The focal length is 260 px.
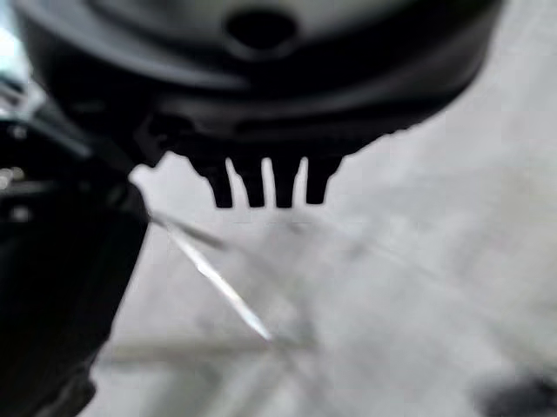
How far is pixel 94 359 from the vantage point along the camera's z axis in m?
0.080

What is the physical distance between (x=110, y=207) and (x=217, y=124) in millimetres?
33

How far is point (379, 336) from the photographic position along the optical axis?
59.7 centimetres

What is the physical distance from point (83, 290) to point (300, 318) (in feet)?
2.328

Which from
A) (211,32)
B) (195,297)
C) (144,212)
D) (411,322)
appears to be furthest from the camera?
(195,297)

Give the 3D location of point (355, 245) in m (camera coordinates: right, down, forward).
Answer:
(0.198, 0.070, 0.666)

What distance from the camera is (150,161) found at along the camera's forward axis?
7.2cm

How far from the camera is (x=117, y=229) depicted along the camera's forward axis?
0.066 meters

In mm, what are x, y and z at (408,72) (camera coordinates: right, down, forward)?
(32, -35, 64)

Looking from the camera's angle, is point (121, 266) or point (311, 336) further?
point (311, 336)

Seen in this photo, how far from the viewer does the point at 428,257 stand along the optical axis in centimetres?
56.8

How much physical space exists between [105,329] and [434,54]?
11.0 cm

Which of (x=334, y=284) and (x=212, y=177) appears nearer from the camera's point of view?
(x=212, y=177)

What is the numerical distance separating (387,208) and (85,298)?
2.131 ft

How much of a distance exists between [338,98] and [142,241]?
64 mm

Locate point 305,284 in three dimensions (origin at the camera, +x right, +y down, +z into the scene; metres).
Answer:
(0.079, 0.186, 0.727)

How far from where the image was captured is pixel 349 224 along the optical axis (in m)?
0.684

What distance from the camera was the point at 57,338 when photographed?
66 mm

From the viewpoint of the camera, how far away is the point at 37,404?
0.219 ft

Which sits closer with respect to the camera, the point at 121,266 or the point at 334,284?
the point at 121,266

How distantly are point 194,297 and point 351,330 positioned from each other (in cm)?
61.1

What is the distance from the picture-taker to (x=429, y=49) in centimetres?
6.1

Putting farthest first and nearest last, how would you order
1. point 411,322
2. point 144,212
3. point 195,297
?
1. point 195,297
2. point 411,322
3. point 144,212
